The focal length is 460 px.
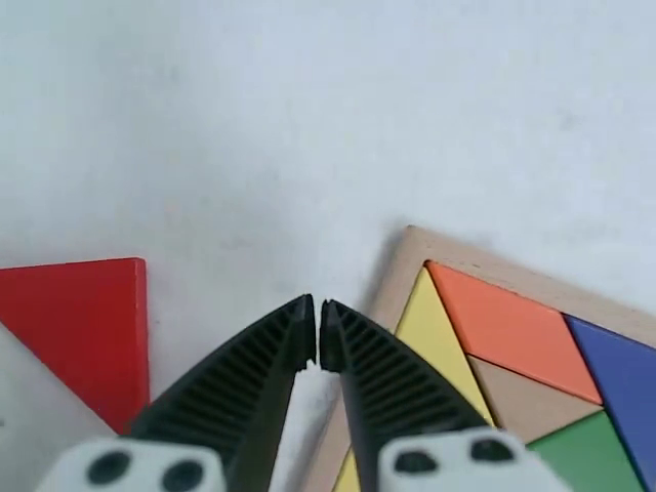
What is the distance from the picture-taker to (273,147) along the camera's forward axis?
0.609 ft

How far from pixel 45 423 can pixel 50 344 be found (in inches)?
1.14

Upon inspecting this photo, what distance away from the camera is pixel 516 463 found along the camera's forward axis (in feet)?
0.238

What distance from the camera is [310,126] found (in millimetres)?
185

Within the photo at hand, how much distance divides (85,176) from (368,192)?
0.370 ft

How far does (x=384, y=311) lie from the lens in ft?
0.558

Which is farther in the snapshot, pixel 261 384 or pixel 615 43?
pixel 615 43

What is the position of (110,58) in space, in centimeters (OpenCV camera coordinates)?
(-9.4, -7.8, 19.3)

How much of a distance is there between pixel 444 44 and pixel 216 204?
0.112 metres

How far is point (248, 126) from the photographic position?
187mm

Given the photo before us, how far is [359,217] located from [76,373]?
0.398 feet

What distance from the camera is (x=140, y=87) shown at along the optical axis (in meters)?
0.191

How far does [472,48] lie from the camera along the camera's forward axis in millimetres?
186

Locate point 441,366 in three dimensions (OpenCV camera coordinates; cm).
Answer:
(3.8, 4.3, 16.7)

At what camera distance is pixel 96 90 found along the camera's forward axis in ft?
0.625

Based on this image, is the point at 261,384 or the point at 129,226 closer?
the point at 261,384

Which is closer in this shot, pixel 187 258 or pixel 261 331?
pixel 261 331

